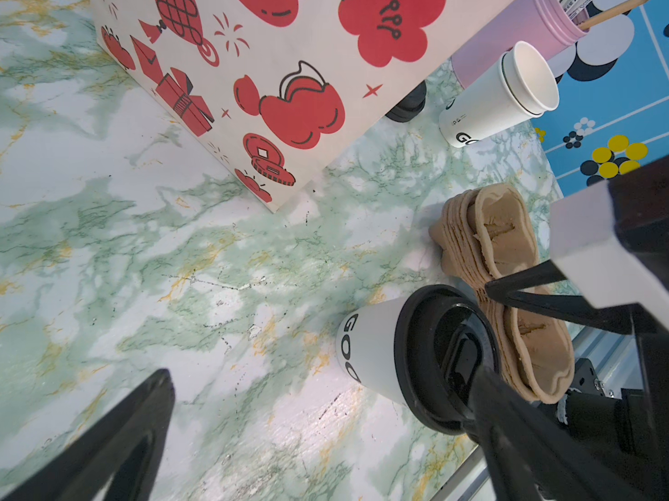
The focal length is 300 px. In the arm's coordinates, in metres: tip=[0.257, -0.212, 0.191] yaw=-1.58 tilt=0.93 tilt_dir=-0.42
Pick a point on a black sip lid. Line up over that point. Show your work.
Black sip lid: pixel (443, 341)
Where the gripper would land: (211, 353)
Error right in the picture ≈ 0.122 m
Error up in the picture ≈ 0.008 m
Picture right, in the arm's axes = (cos(yaw), sin(yaw)) = (cos(-1.58), sin(-1.58)) = (-0.009, -1.000)
Picture up, in the arm's axes = (-sin(yaw), cos(yaw)) = (1.000, -0.009)
Move = error right * picture right + error up * picture up = 0.122 * (-0.009, -1.000) + 0.008 * (1.000, -0.009) = (0.007, -0.122) m
Goal = tip + move = (0.257, -0.212) + (0.007, -0.122) = (0.264, -0.334) m
Length of the move = sqrt(0.007^2 + (-0.122)^2) = 0.122 m
Lined up to begin with (within 0.02 m)? 0.122 >= 0.02, so no
